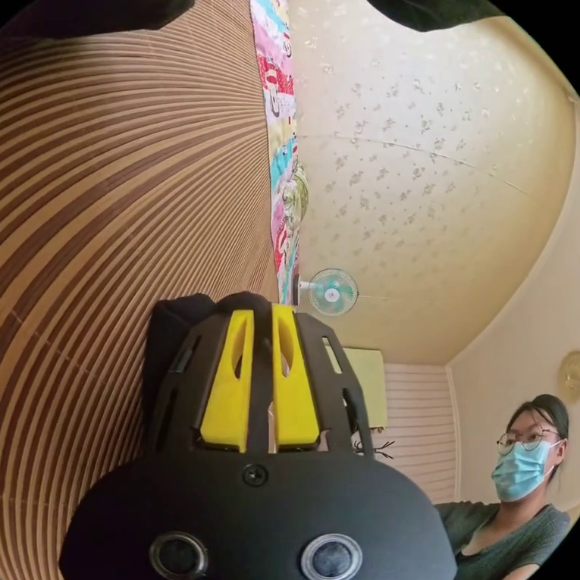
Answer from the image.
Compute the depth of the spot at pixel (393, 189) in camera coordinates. About 131.9 centimetres
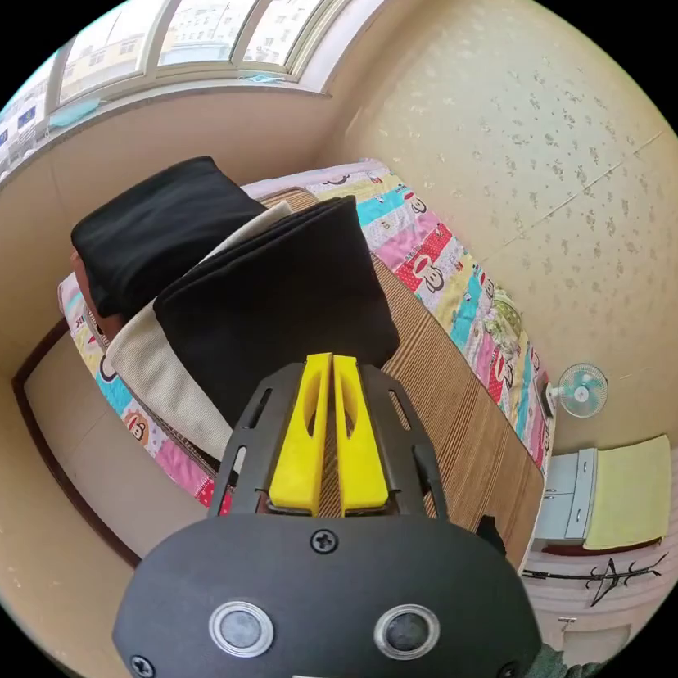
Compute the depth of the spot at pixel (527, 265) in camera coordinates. About 116.8 centimetres
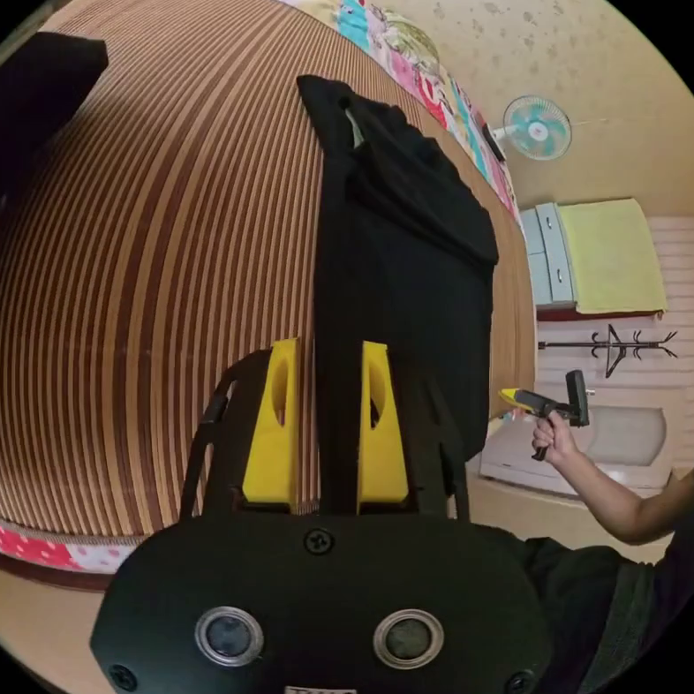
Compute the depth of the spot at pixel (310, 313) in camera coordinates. About 23.9 centimetres
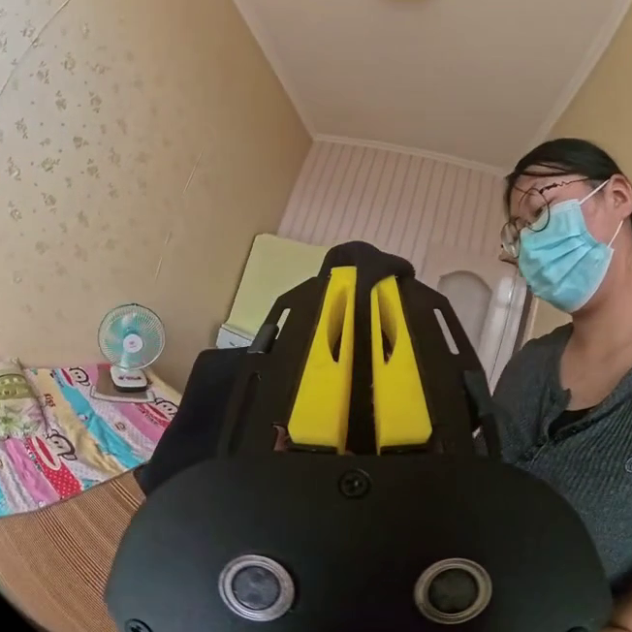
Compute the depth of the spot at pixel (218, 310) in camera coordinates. About 252.6 centimetres
